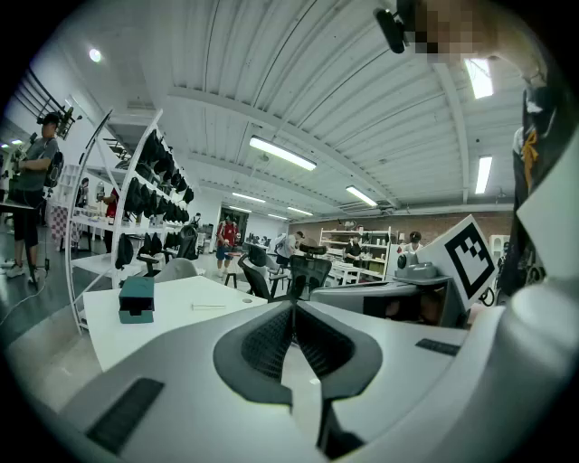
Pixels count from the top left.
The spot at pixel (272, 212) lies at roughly 521 cm from the camera.
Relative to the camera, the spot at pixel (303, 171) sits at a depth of 328 cm.
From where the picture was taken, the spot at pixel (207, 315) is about 51 cm away.
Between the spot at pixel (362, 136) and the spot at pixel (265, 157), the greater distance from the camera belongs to the spot at pixel (265, 157).
